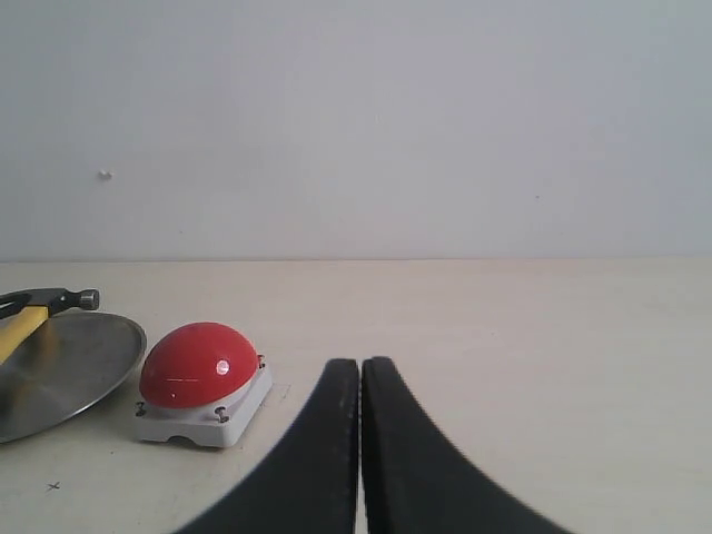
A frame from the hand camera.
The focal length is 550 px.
**Given 26 centimeters, is pixel (673, 81) nearer the camera than that?**
no

**How much is the distance from pixel (77, 234) to pixel (159, 240) (centimetres)? Number only.**
12.7

**Hey, which is nearer the camera, pixel (708, 485) or pixel (77, 234)?**
pixel (708, 485)

**Range to pixel (183, 470) (centimetres)? Number only.**
40.4

**Hey, which is nearer the camera, pixel (320, 72) or pixel (159, 240)?**
pixel (320, 72)

